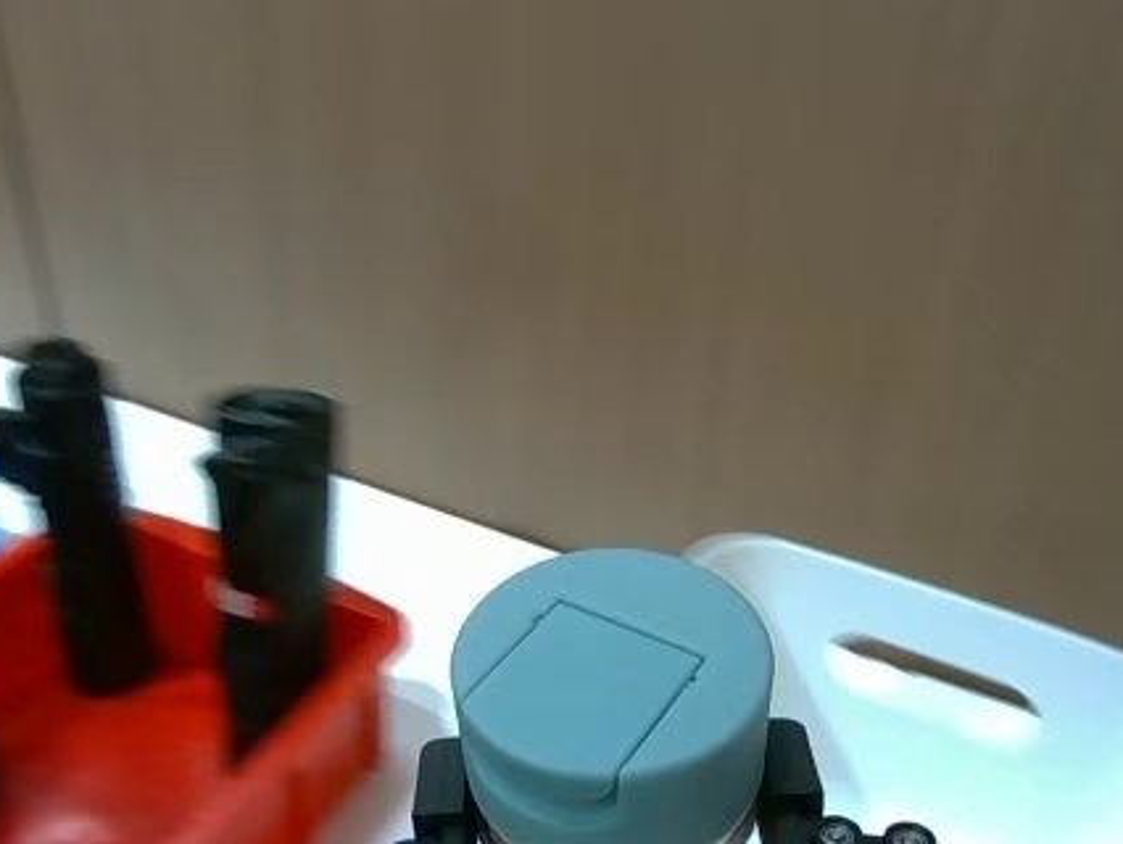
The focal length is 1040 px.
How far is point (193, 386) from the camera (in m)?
0.662
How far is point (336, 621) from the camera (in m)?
0.423
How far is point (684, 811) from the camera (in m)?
0.131
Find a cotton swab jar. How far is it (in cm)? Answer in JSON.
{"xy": [610, 673], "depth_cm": 14.1}
